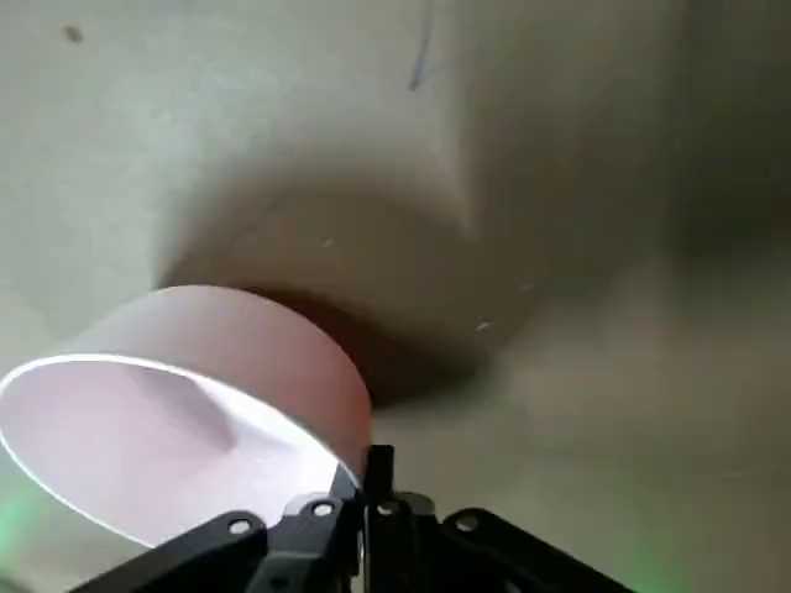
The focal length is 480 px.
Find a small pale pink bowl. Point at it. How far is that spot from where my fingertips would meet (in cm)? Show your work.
Where the fingertips would meet: pixel (370, 466), depth ~ 15.6 cm
Small pale pink bowl: pixel (202, 404), depth ~ 19.4 cm
Forward = object depth - fingertip depth = 19.4 - 15.6 = 3.8 cm
Right of the fingertips ~ -7.1 cm
Down from the fingertips ~ -1.2 cm
Distance = sqrt(forward**2 + right**2 + down**2) = sqrt(3.8**2 + (-7.1)**2 + (-1.2)**2) = 8.1 cm
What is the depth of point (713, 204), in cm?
11.5
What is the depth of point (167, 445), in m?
0.187
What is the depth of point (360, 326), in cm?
16.4
